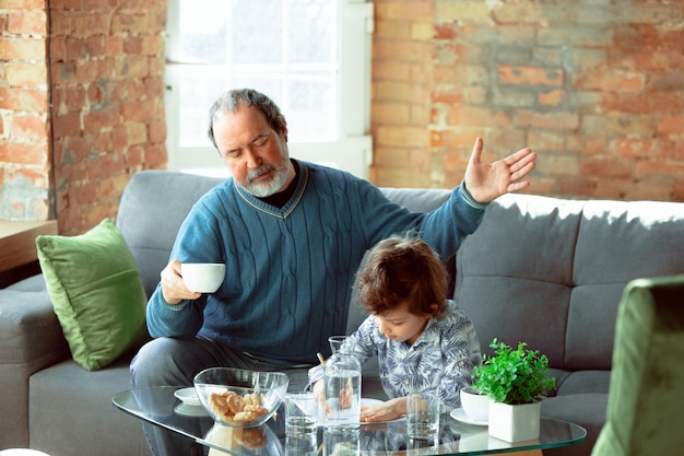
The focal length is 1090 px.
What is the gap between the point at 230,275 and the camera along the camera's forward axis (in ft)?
9.41

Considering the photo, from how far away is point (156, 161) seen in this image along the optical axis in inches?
169

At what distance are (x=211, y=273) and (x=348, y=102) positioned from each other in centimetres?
261

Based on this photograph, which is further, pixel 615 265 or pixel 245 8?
pixel 245 8

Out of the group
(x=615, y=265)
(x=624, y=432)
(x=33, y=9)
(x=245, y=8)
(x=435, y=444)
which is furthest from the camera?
(x=245, y=8)

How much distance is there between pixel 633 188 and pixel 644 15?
0.69m

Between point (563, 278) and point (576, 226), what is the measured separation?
0.50ft

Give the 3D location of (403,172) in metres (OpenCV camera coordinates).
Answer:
(0.28, -0.25, 4.89)

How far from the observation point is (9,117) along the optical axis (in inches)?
146

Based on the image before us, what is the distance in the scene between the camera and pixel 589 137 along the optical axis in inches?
177

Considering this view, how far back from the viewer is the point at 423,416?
210cm

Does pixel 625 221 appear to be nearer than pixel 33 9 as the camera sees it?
Yes

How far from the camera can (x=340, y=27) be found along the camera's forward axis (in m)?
4.75

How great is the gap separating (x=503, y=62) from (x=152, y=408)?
8.94ft

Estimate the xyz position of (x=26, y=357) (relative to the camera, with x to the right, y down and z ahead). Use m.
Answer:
(-0.89, 0.36, 3.07)

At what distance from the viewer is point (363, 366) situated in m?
3.13

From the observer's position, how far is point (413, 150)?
15.9 feet

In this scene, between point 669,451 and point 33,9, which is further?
point 33,9

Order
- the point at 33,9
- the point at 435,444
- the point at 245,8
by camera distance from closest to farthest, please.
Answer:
the point at 435,444 < the point at 33,9 < the point at 245,8

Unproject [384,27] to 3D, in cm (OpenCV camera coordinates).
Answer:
(19, -88, 482)

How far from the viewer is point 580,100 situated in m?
4.48

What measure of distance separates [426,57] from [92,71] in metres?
1.55

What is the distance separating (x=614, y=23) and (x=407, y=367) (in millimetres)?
2375
